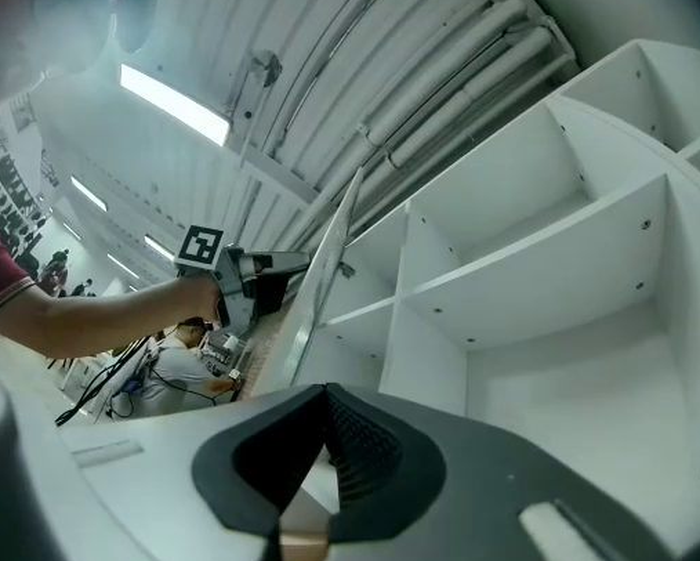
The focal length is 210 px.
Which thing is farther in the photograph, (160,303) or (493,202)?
(493,202)

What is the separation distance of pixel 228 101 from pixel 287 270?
5.772 ft

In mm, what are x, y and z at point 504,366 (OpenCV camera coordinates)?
(304, 164, 343)

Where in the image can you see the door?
(326, 263)

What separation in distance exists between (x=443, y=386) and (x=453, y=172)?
45.9 centimetres

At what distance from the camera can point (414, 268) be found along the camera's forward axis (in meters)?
0.401

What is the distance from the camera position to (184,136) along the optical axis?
54.03 inches

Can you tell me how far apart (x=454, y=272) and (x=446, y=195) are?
31.0 centimetres

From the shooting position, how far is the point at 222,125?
38.68 inches

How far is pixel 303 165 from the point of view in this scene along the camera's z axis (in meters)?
1.516

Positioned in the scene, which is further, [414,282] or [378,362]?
[378,362]

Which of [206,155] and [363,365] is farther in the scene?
[206,155]

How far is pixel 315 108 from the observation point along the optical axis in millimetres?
1165

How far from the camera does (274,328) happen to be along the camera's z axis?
7.500ft

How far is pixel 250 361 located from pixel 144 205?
9.274 feet

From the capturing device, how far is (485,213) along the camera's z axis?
49.3cm

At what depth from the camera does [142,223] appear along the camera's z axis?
2.360 m

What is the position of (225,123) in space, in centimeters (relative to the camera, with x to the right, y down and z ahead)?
(-73.8, -97.5, 97.5)
